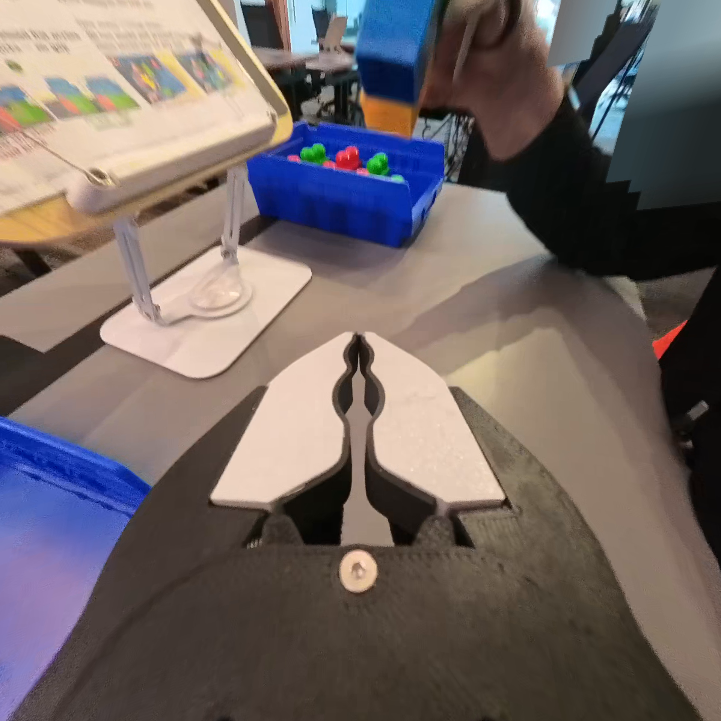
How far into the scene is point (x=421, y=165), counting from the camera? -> Approx. 55.8 centimeters.
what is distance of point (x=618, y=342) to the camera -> Approx. 36.3 centimeters.
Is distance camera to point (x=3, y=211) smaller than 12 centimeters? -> No.
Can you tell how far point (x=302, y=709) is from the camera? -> Approx. 3.7 centimeters.
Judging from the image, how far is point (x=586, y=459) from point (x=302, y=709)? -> Approx. 31.1 centimeters.
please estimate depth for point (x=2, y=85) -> Approx. 17.7 centimeters.
